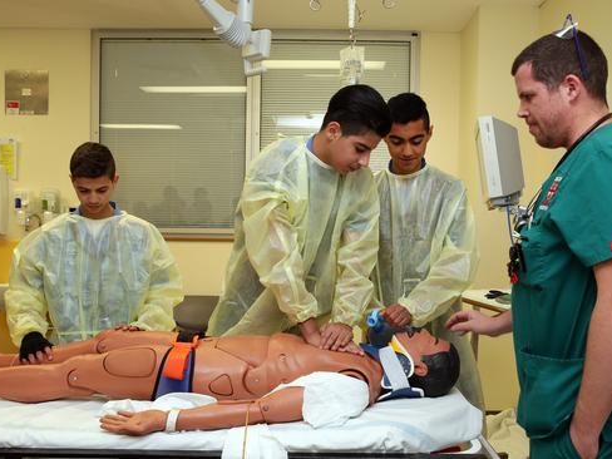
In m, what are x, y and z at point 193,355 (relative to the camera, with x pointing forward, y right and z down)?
(1.70, -0.35, 0.39)

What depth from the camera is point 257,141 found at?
13.0ft

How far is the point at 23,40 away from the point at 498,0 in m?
3.30

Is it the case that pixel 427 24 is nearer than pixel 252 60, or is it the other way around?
pixel 252 60

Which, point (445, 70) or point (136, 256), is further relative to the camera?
point (445, 70)

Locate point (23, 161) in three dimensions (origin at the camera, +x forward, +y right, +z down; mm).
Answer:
(4004, -2064, -499)

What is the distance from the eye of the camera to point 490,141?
1.67 m

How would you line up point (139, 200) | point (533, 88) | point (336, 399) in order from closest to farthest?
point (533, 88) < point (336, 399) < point (139, 200)

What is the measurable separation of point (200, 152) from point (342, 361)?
8.84 ft

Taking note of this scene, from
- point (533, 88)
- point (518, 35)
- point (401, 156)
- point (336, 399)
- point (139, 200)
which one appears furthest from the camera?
point (139, 200)

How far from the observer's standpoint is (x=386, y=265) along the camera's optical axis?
2053 millimetres

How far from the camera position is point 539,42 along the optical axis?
1.13 metres

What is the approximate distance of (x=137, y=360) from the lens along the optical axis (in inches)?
65.9

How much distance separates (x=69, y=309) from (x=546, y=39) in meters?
1.76

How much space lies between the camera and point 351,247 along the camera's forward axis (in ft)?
6.00

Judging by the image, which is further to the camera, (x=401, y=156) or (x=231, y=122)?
(x=231, y=122)

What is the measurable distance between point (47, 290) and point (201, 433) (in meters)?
0.95

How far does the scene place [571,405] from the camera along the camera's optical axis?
1.08 m

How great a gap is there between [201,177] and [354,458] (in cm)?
298

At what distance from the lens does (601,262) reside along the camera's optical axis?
3.24 ft

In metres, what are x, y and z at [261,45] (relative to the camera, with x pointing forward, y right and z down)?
(2.19, -0.18, -0.74)

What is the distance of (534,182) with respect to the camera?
3.34 meters

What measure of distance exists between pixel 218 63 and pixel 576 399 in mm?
3493
